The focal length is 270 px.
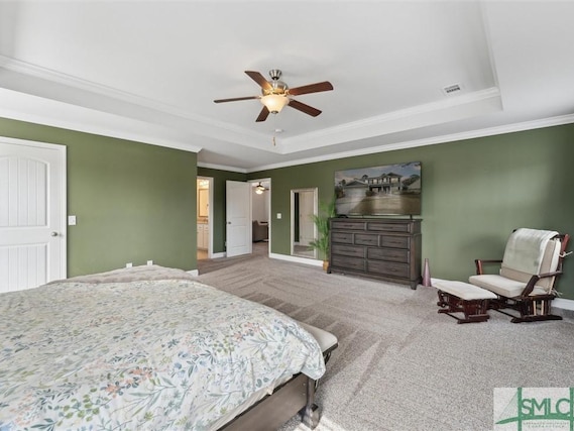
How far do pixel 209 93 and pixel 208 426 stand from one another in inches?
127

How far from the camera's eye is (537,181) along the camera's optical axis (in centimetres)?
386

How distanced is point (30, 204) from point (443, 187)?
6002 millimetres

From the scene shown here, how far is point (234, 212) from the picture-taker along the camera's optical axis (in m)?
7.27

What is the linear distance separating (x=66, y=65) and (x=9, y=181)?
5.70 feet

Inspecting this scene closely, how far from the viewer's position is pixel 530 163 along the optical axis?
3.91 meters

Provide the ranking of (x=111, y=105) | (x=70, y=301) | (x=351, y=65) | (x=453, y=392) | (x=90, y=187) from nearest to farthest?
1. (x=70, y=301)
2. (x=453, y=392)
3. (x=351, y=65)
4. (x=111, y=105)
5. (x=90, y=187)

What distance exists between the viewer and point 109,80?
2861 mm

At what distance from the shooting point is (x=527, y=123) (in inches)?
152

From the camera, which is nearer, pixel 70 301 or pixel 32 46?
pixel 70 301

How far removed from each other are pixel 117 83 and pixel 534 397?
4625mm

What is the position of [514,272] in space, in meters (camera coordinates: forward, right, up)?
(3.55, 2.85, -0.71)

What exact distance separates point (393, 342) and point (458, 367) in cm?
54

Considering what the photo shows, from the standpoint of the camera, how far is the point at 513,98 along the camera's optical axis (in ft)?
9.85

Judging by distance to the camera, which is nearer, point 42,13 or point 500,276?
point 42,13

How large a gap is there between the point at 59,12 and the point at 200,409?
8.98 ft

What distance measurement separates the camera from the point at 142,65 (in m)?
2.59

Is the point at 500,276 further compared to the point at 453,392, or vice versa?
the point at 500,276

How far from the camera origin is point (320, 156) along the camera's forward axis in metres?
6.02

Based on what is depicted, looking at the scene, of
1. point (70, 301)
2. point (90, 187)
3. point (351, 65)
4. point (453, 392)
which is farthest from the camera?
point (90, 187)

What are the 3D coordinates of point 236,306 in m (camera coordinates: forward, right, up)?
(1.57, -0.30, -0.53)

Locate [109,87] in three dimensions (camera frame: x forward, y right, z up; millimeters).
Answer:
(3031, -2058, 1480)

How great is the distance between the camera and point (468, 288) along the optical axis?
3278mm
